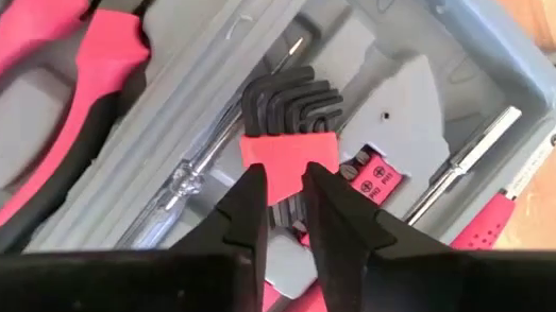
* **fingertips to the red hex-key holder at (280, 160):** 0.7 inches
